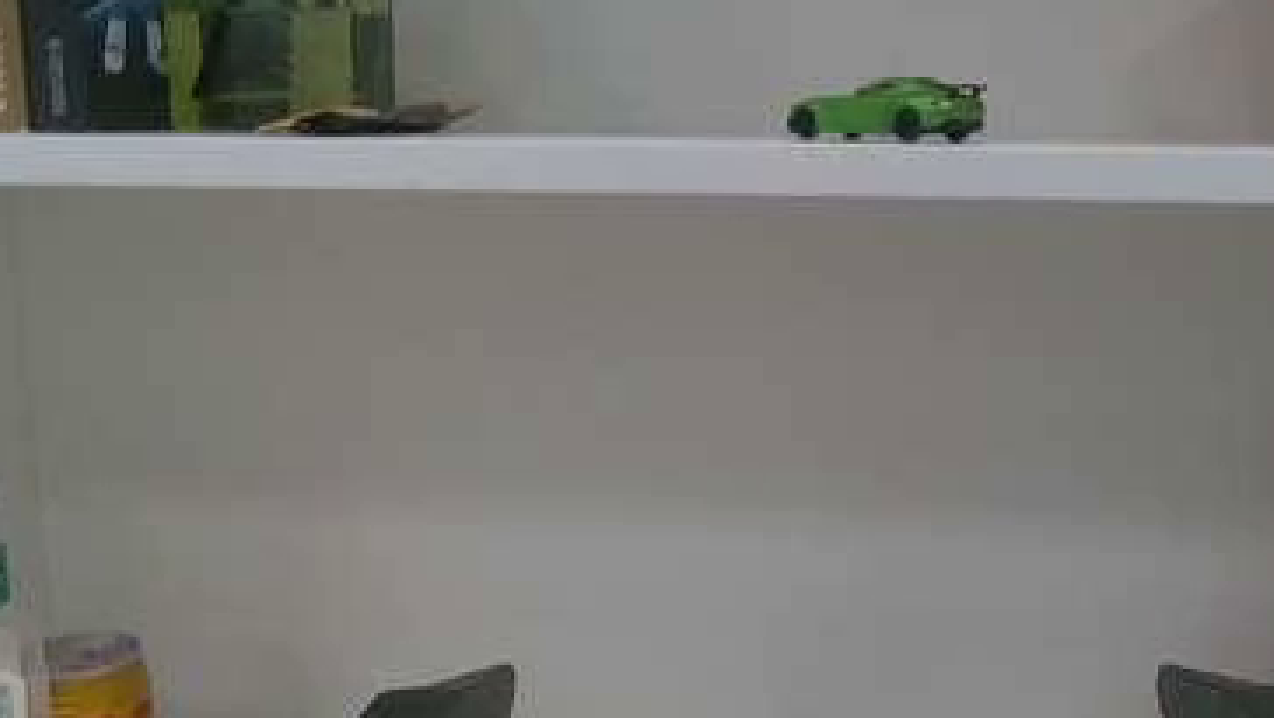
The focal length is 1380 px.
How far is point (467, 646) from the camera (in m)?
0.79
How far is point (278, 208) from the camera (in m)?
0.75
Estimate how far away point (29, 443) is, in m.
0.78
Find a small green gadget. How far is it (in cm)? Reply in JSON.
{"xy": [887, 113], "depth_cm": 52.8}
